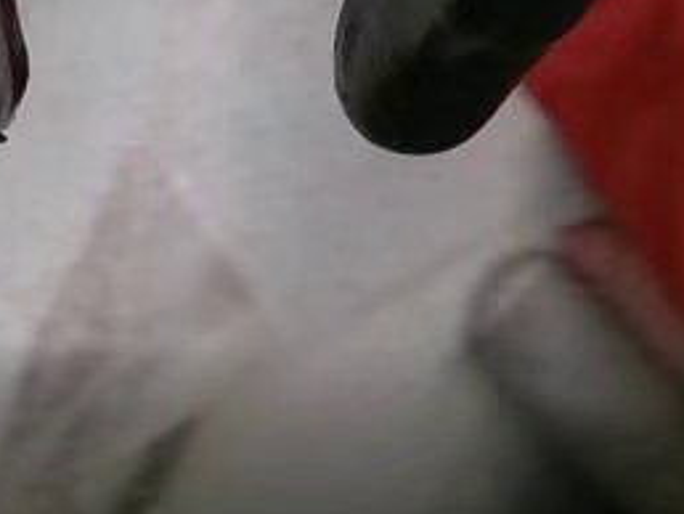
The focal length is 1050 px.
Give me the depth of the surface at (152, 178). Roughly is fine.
63 cm

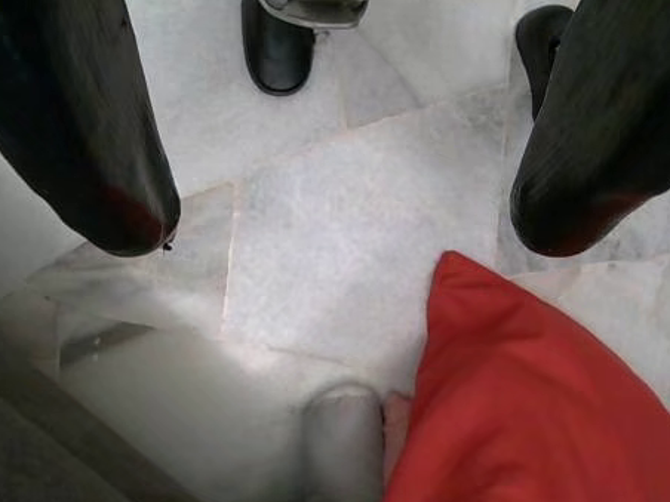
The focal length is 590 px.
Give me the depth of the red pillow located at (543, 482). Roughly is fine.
41 cm

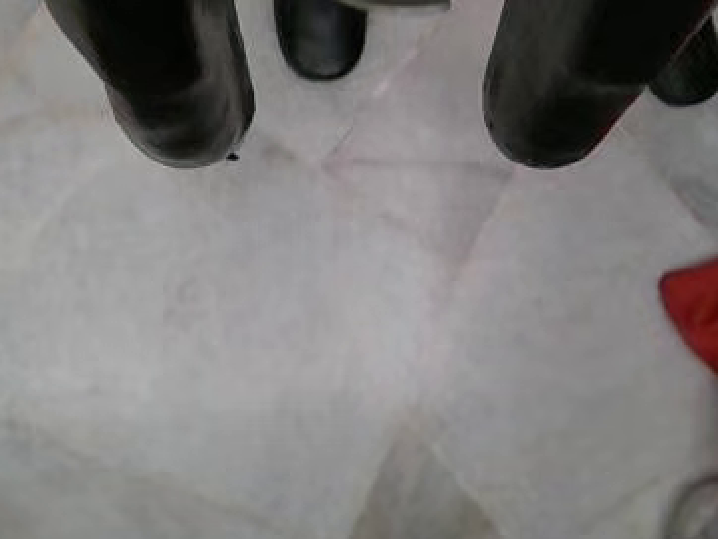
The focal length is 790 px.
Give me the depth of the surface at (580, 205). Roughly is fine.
64 cm

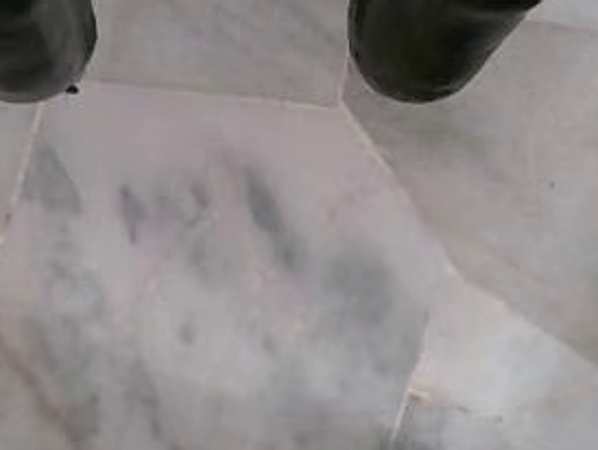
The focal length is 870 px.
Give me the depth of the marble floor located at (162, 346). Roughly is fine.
62 cm

